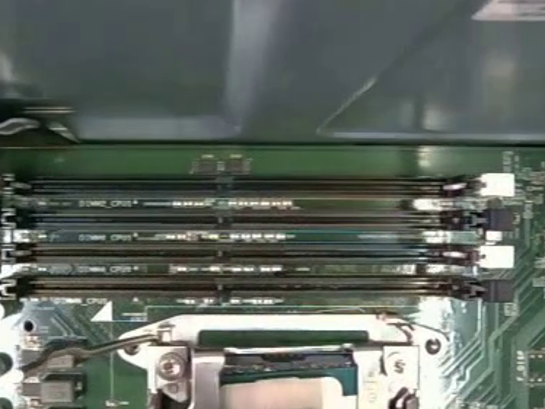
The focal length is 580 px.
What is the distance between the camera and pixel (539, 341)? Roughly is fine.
189 millimetres
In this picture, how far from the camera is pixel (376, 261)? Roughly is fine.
182 millimetres
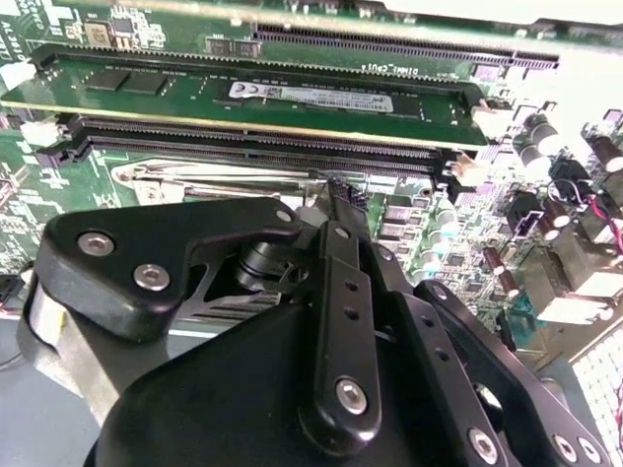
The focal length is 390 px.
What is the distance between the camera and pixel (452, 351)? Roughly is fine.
86 millimetres
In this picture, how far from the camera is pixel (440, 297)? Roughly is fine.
116 millimetres
